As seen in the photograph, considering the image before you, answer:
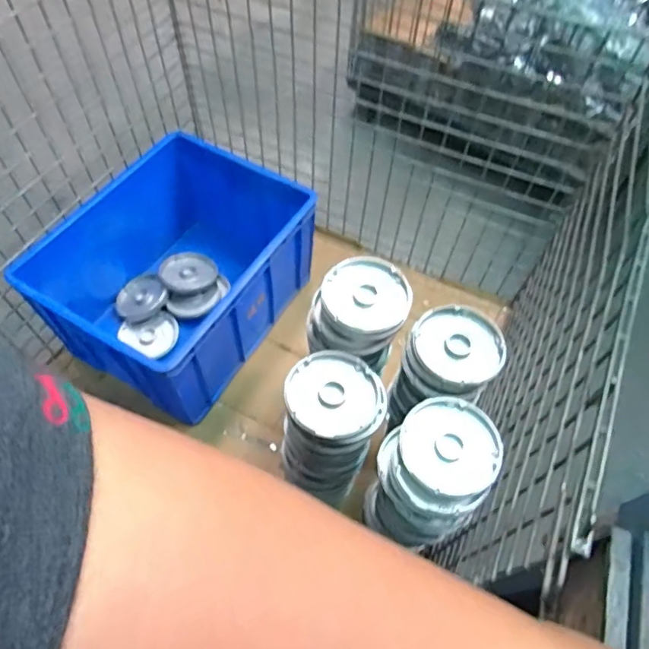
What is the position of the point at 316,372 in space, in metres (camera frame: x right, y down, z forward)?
(-0.012, 0.074, 0.760)

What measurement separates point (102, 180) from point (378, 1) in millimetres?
1077

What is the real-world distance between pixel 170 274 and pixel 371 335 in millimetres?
693

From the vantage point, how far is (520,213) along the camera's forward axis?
108.7 cm

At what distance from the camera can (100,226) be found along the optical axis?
3.986ft

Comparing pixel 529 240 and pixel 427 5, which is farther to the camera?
pixel 427 5

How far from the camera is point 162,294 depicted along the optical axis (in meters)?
1.24

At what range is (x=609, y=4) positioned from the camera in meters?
1.35

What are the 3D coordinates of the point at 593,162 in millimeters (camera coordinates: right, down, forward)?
(500, -302, 921)

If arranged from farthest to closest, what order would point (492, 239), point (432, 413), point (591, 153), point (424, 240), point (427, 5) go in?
1. point (427, 5)
2. point (424, 240)
3. point (492, 239)
4. point (591, 153)
5. point (432, 413)

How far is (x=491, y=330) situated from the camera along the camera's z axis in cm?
78.8

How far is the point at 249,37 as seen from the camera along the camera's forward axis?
3.505 feet

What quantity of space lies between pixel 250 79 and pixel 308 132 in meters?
0.18

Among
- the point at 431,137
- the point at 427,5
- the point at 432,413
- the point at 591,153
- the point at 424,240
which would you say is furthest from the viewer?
the point at 427,5

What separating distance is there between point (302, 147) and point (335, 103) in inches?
6.62

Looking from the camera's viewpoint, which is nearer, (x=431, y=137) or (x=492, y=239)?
(x=431, y=137)

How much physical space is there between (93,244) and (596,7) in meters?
1.49

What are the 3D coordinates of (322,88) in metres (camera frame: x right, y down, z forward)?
(-0.004, -0.511, 1.071)

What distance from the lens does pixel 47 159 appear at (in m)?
0.95

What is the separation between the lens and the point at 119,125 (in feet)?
3.57

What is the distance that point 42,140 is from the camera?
0.93 meters

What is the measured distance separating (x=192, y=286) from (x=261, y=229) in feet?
0.73

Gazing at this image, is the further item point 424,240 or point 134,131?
point 424,240
